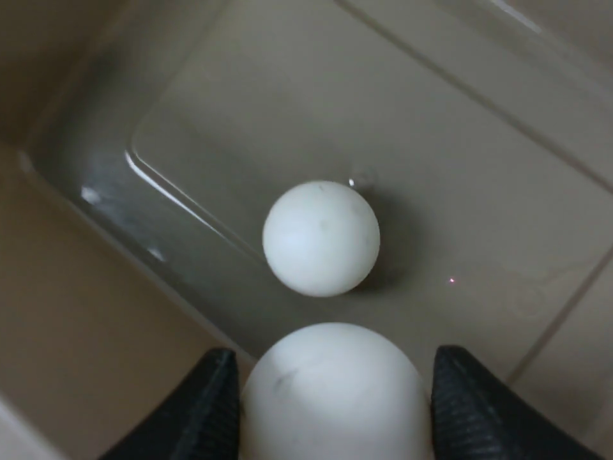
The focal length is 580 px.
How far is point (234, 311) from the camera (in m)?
0.22
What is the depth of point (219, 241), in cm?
22.1
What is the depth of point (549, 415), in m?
0.20
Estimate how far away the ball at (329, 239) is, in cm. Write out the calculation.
Real span: about 3.8 cm
Edge pixels: (262, 239), (379, 239)
Span in the image = 379 - 262 = 117 px
Depth = focal length * real span / span in the image = 580 * 3.8 / 117 = 18.8 cm
